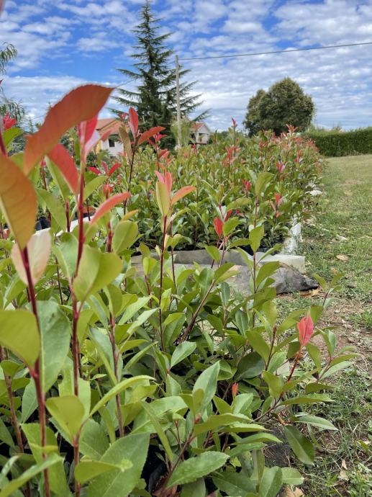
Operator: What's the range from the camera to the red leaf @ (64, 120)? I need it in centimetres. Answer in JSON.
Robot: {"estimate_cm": 47.4}
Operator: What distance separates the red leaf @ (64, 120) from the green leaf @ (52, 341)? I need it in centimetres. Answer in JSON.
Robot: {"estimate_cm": 19.7}
